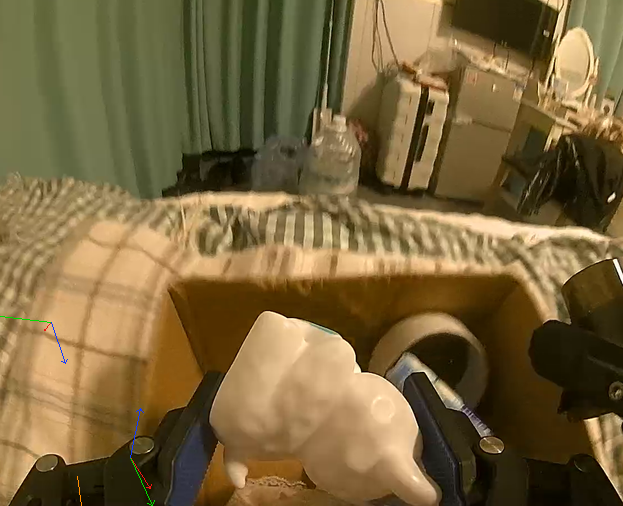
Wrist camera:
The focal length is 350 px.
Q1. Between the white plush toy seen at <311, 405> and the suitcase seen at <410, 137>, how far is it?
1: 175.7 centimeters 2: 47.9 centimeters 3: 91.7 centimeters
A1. 1

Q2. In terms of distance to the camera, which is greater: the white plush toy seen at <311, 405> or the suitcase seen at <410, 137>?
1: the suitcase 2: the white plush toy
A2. 1

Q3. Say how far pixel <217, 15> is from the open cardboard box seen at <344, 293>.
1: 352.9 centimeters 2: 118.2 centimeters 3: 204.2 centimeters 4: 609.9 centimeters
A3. 3

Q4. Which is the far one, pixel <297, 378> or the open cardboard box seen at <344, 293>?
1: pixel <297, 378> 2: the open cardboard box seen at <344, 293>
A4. 2

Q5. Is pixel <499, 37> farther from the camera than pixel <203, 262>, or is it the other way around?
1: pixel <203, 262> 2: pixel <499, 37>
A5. 2

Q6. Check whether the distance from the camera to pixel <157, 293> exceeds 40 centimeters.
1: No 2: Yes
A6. 1

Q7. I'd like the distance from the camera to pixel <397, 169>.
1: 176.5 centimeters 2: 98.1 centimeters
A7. 1

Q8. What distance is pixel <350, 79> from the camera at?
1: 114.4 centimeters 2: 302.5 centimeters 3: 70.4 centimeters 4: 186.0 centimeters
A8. 4

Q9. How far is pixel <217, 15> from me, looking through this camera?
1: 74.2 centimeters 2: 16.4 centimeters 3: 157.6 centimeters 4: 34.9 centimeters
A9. 3

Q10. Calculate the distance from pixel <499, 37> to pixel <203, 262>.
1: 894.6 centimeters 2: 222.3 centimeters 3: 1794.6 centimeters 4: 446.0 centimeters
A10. 2

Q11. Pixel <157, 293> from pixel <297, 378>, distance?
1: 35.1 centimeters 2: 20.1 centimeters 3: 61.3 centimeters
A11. 2

